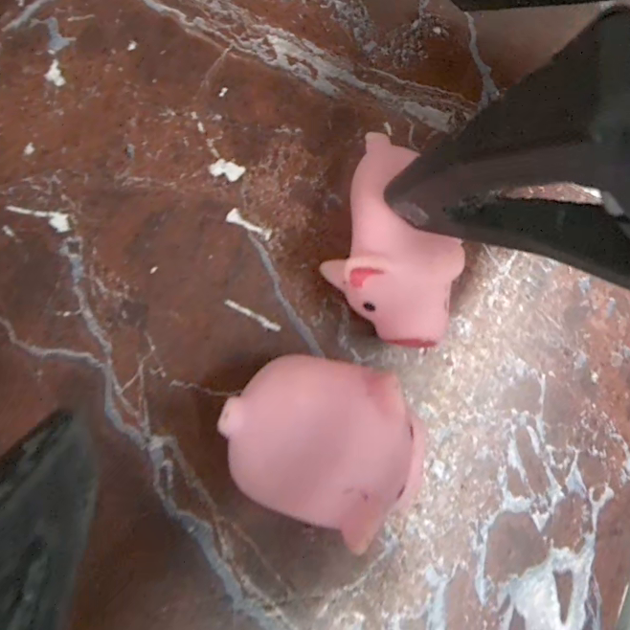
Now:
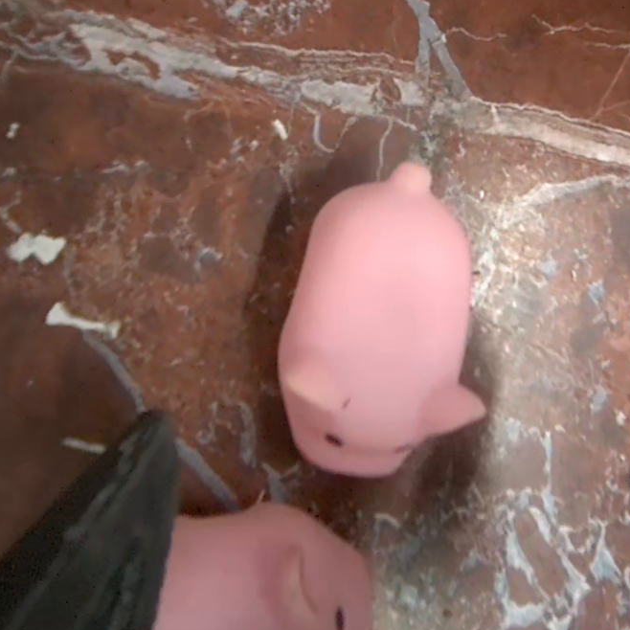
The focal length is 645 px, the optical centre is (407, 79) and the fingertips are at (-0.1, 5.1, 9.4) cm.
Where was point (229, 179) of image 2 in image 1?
[352, 153]
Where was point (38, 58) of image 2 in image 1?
[245, 51]
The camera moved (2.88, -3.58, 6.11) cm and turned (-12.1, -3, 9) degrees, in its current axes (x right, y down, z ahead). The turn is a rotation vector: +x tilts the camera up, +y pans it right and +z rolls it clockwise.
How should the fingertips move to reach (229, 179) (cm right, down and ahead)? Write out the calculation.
In image 1: (352, 153)
Lens distortion: small
Corrected for the turn = (352, 153) rotated by (12.1, 3, -9) degrees = (387, 22)
Parallax in x = 387 - 229 = 158 px
Pixels from centre = 387 - 407 = -20 px
Depth = (focal length · move right - pixels from centre · move ahead) / parallax = (645 · 2.88 - (-20) · 6.11) / 158 = (1857.6 - (-122.2)) / 158 = 1979.8 / 158 = 12.5 cm
Right of the camera = (x - centre x) · depth / focal length = (229 - 407) · 12.5 / 645 = -3.4 cm
Down from the camera = (y - centre y) · depth / focal length = (179 - 79) · 12.5 / 645 = 1.9 cm
Offset = (right, down, depth) - fingertips = (-3.4, 1.9, 12.5) - (-0.1, 5.1, 9.4) = (-3.3, -3.2, 3.1) cm
Between the fingers? no
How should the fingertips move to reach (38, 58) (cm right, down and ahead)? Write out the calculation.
In image 1: (245, 51)
Lens distortion: small
Corrected for the turn = (245, 51) rotated by (12.1, 3, -9) degrees = (263, -63)
Parallax in x = 263 - 38 = 225 px
Pixels from centre = 263 - 407 = -144 px
Depth = (focal length · move right - pixels from centre · move ahead) / parallax = (645 · 2.88 - (-144) · 6.11) / 225 = (1857.6 - (-879.84)) / 225 = 2737.44 / 225 = 12.2 cm
Right of the camera = (x - centre x) · depth / focal length = (38 - 407) · 12.2 / 645 = -7.0 cm
Down from the camera = (y - centre y) · depth / focal length = (58 - 79) · 12.2 / 645 = -0.4 cm
Offset = (right, down, depth) - fingertips = (-7.0, -0.4, 12.2) - (-0.1, 5.1, 9.4) = (-6.9, -5.5, 2.8) cm
Between the fingers? no
